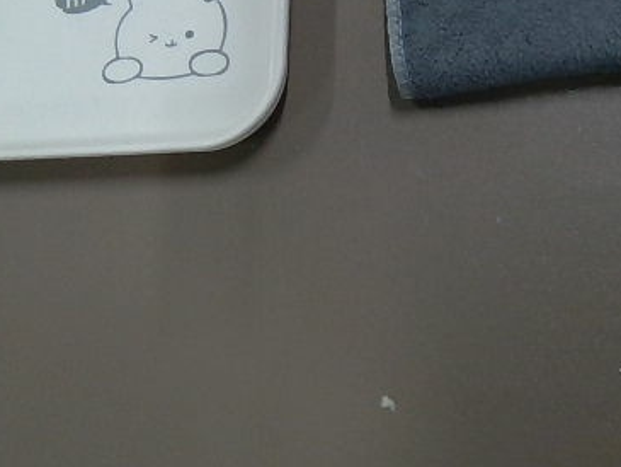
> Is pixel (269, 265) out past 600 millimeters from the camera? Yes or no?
no
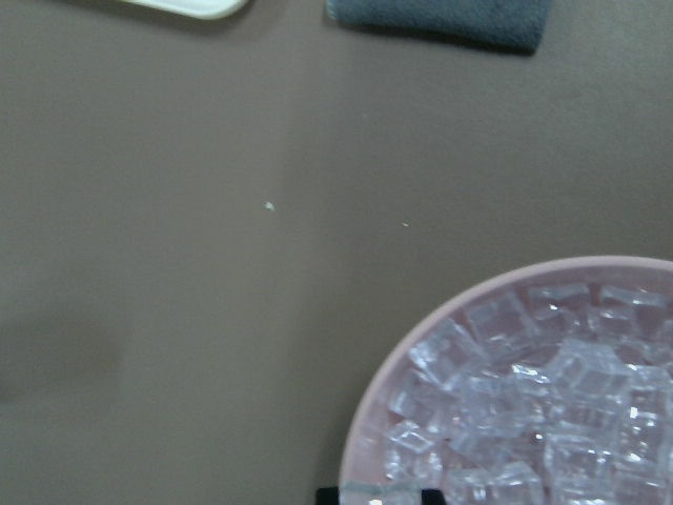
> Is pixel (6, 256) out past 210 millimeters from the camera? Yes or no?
yes
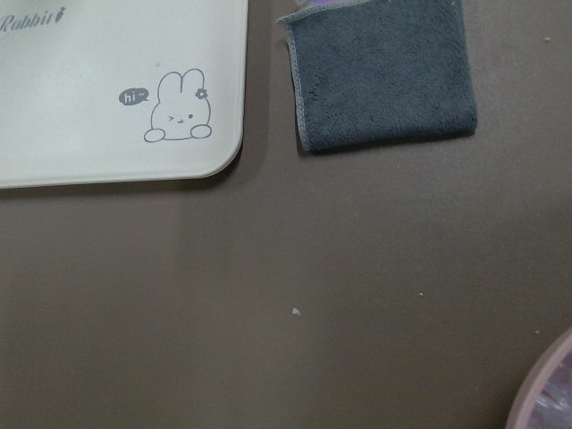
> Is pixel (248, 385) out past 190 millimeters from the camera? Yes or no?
yes
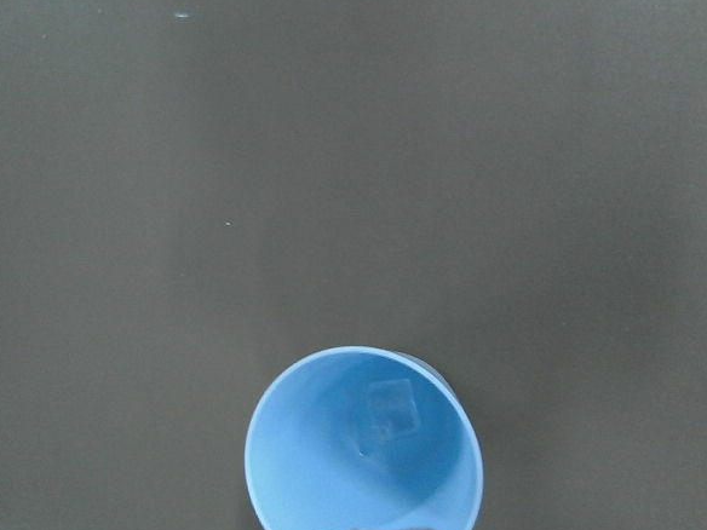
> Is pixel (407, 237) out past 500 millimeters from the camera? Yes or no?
no
